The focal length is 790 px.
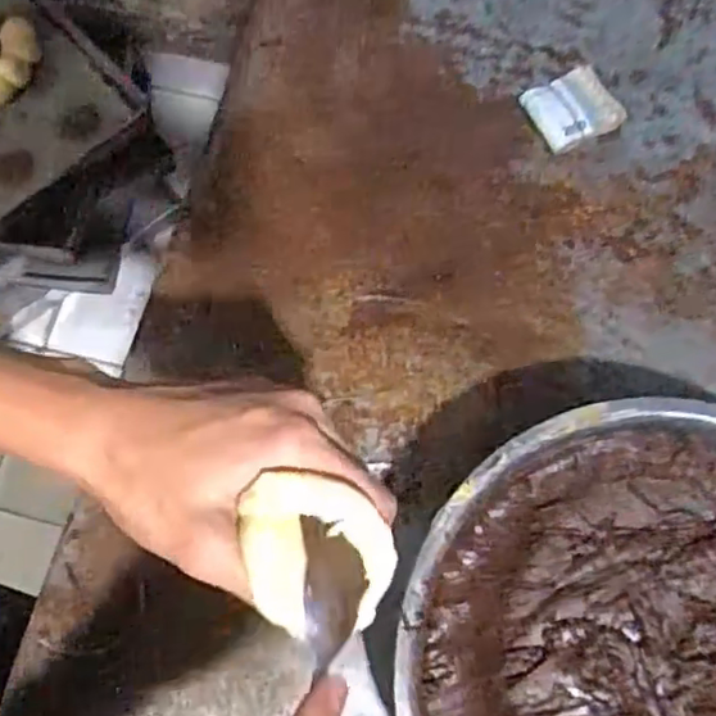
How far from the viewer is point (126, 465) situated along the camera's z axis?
0.320 meters

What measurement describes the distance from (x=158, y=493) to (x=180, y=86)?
1562 millimetres

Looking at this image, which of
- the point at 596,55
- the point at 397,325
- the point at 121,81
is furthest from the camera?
the point at 121,81

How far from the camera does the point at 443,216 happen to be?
0.739m

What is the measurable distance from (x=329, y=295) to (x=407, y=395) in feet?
0.379

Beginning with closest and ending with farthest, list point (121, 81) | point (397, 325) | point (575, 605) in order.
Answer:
point (575, 605)
point (397, 325)
point (121, 81)

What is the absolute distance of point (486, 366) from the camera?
679 mm

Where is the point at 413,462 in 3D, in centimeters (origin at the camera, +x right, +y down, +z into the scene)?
(4.6, 8.7, 66.0)

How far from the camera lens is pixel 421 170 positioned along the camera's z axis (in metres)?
0.760

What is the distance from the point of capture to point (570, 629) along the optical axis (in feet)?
1.691

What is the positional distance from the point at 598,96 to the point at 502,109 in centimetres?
9.1

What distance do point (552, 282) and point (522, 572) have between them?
0.951 feet

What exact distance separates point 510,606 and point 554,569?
0.039 metres

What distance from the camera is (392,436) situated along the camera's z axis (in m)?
0.659

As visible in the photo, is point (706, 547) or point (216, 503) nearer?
point (216, 503)

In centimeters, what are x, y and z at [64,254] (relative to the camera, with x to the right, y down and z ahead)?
(-52.2, -18.4, 138.4)

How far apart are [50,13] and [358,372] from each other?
1227mm

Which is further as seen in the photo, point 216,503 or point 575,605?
point 575,605

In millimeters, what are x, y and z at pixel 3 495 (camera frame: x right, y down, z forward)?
(-641, 249, 1396)

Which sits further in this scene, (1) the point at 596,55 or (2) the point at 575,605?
(1) the point at 596,55

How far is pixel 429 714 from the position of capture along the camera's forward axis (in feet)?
1.711

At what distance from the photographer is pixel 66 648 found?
1.943ft

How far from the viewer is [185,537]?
0.309m
